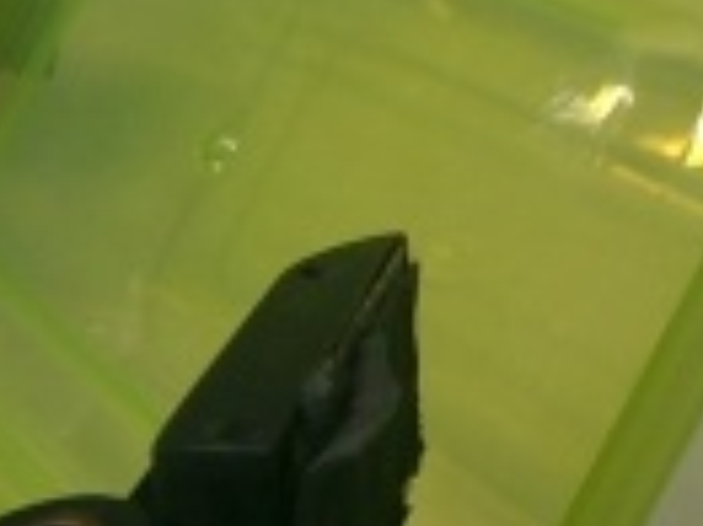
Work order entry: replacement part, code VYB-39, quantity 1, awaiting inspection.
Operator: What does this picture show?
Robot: A dark, pointed gripper-like tip is in front of a shiny, see-through yellow-green surface with bright reflections.
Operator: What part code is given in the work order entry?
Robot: The part code is VYB-39.
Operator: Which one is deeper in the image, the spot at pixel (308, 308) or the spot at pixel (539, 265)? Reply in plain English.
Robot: Of the spot at pixel (539, 265) and the spot at pixel (308, 308), the one sitting further away is the spot at pixel (539, 265).
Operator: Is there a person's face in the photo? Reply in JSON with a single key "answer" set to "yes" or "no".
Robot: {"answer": "no"}
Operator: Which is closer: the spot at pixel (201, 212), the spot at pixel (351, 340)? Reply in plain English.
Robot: Looking at the spot at pixel (201, 212) and the spot at pixel (351, 340), the camera sits closer to the spot at pixel (351, 340).
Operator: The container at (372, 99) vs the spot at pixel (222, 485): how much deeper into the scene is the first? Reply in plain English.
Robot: The container at (372, 99) is more remote from the camera than the spot at pixel (222, 485) by 12.1 cm.
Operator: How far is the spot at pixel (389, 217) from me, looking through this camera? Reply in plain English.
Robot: In camera coordinates, the spot at pixel (389, 217) has a depth of 18.4 cm.
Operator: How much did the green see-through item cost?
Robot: Can't tell from the photo.
